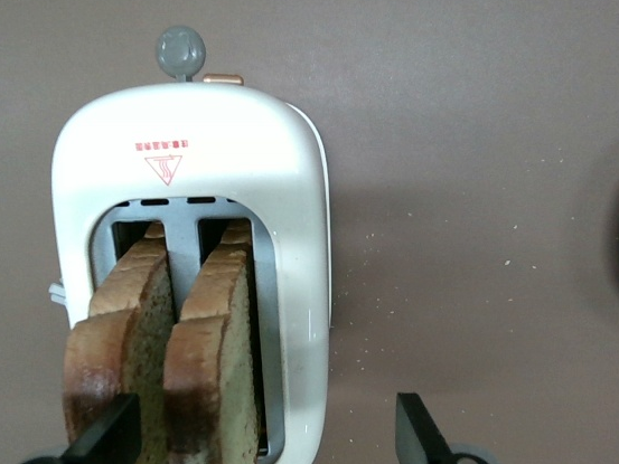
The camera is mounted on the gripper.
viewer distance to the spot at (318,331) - 21.3 cm
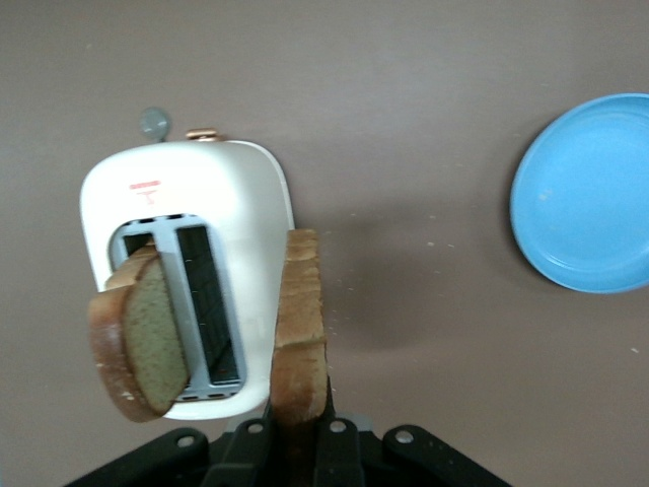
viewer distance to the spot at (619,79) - 38.7 cm
